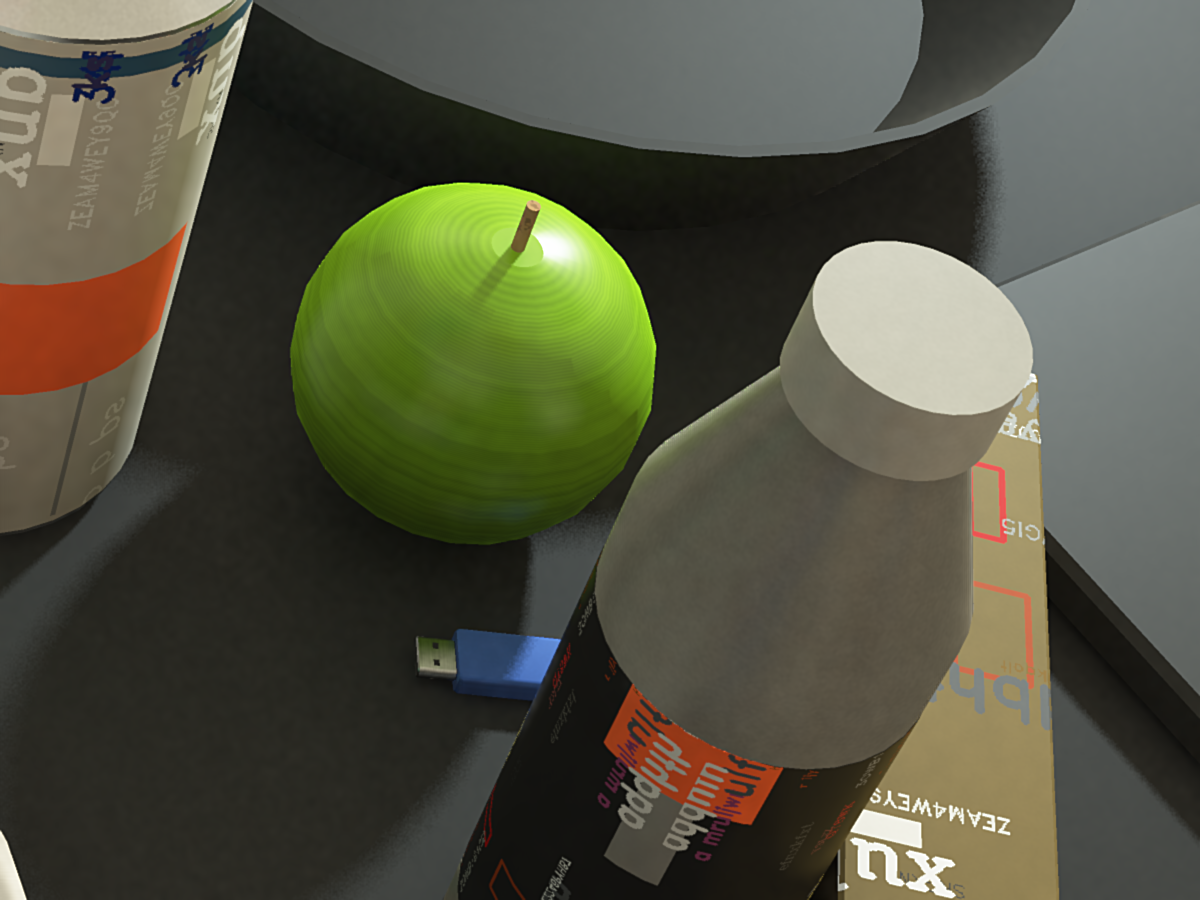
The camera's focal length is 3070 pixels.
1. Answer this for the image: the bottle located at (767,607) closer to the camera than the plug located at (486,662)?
Yes
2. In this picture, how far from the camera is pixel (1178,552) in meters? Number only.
0.589
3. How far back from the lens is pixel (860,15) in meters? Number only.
0.684
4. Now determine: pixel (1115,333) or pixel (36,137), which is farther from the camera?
pixel (1115,333)
